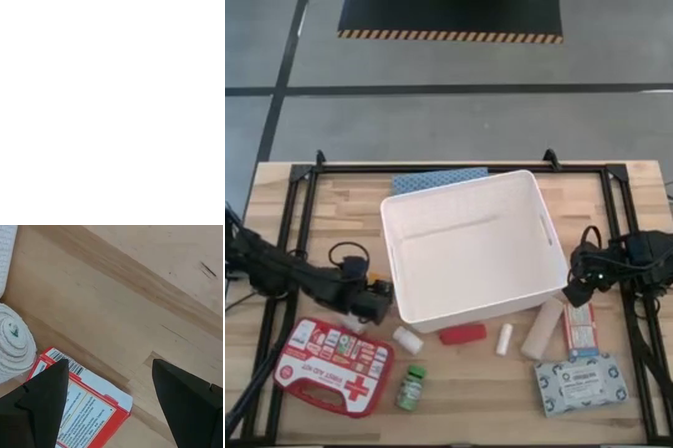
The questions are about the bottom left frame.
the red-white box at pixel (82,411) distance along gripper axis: 2 centimeters
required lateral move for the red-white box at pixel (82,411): left
